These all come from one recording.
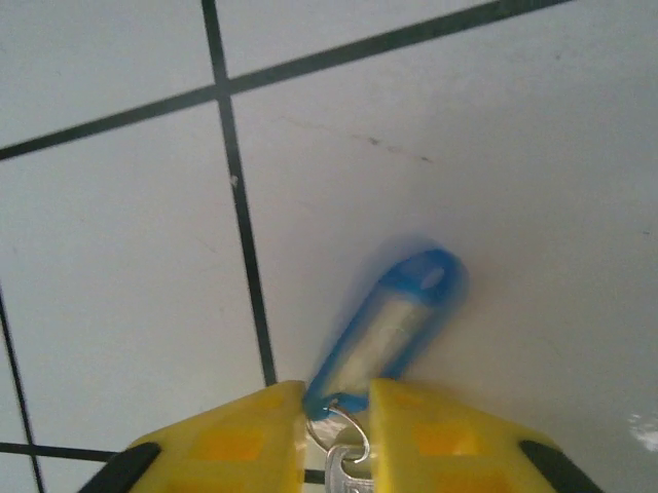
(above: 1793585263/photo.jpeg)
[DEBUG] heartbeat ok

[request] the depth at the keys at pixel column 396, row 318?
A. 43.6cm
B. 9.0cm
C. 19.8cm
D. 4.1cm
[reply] B.
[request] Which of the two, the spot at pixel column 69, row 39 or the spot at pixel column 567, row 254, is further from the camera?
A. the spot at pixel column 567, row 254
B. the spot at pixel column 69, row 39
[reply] B.
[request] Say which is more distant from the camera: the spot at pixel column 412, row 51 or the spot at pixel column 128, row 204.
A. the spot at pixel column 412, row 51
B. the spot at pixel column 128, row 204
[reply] B.
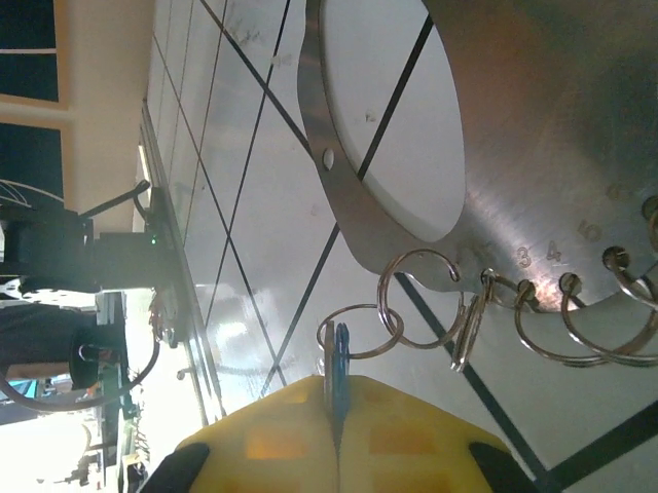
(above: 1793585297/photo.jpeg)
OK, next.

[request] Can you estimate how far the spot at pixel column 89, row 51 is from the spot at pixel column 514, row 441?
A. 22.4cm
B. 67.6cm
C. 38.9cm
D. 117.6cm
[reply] B.
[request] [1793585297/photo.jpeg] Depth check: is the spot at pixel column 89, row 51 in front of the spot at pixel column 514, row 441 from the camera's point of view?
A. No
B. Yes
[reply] A.
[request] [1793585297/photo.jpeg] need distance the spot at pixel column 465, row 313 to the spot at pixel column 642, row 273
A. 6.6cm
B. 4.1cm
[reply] B.
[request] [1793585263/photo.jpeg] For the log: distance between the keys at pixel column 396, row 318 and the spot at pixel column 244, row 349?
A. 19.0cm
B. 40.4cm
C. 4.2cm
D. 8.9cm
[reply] C.
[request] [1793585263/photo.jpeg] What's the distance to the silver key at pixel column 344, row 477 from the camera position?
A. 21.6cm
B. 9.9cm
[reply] B.
